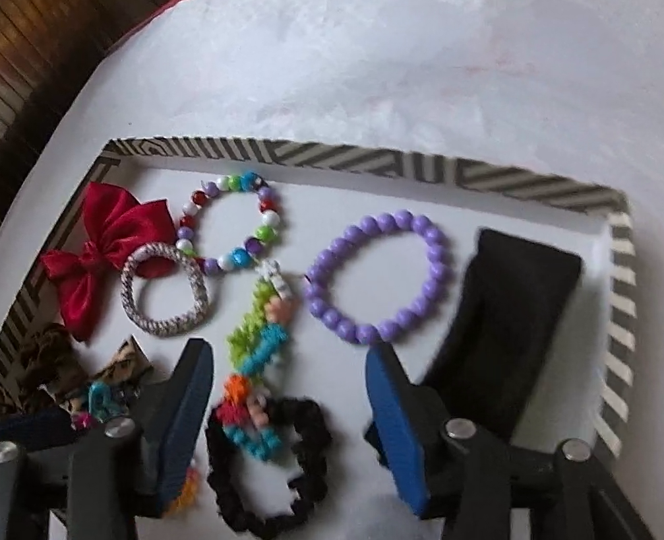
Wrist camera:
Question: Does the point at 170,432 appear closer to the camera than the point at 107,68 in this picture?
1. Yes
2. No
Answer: 1. Yes

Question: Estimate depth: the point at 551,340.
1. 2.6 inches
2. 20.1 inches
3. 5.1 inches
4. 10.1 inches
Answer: 3. 5.1 inches

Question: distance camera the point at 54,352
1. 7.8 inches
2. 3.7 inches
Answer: 1. 7.8 inches

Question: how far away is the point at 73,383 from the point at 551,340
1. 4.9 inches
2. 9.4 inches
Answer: 2. 9.4 inches

